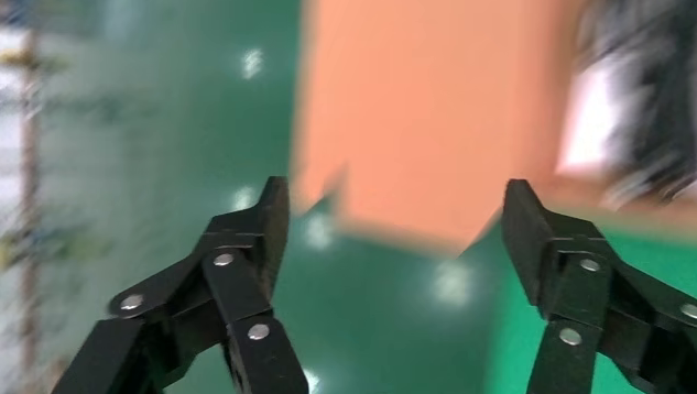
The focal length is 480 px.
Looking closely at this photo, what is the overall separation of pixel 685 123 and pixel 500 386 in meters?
0.251

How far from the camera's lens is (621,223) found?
318mm

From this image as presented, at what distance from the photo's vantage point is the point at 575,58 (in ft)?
1.075

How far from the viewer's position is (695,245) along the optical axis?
0.287m

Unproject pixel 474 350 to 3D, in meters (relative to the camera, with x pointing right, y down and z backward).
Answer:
(0.112, 0.136, -0.425)

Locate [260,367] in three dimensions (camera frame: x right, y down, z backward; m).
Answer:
(-0.015, 0.030, -0.085)

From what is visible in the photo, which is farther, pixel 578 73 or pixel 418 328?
pixel 418 328

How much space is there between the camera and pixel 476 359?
1.390 feet

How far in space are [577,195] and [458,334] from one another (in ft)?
0.581

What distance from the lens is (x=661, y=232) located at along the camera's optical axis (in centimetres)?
30.2

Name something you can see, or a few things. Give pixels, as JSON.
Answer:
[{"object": "lid", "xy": [431, 73]}]

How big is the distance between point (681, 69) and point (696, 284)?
5.23 inches

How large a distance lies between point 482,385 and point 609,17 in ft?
1.022

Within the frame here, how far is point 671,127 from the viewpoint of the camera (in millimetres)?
287

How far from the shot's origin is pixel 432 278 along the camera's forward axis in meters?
0.461

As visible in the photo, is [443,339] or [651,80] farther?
[443,339]

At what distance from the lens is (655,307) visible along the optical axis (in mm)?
101
